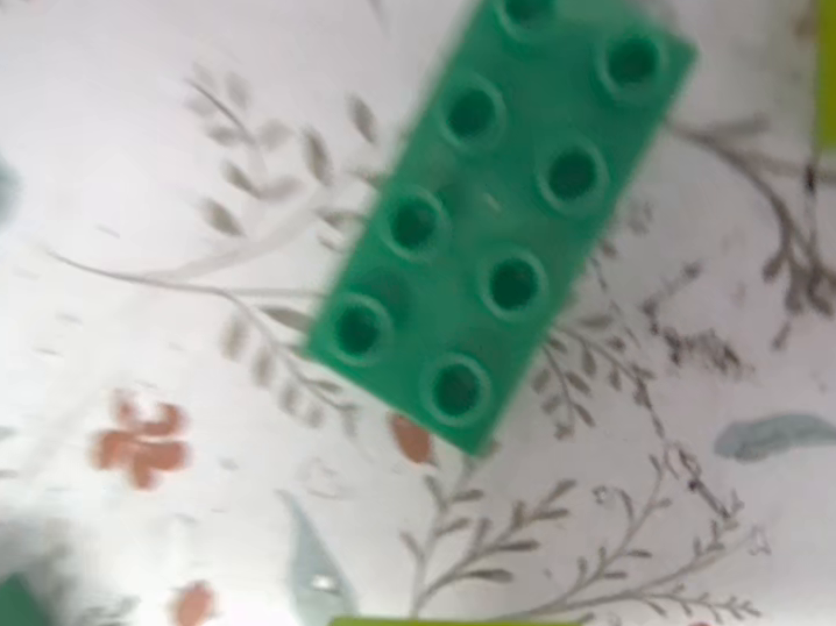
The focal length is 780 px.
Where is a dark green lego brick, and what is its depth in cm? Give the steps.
Location: (560, 80)
Edge pixels: (405, 150), (591, 249)
Span in the image = sqrt((591 - 405)**2 + (249 - 150)**2) = 211 px
True span ~ 3.0 cm
Distance = focal length * true span / span in the image = 780 * 3.0 / 211 = 11.1 cm
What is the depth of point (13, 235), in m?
0.138
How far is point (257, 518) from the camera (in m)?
0.139
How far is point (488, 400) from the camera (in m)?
0.112
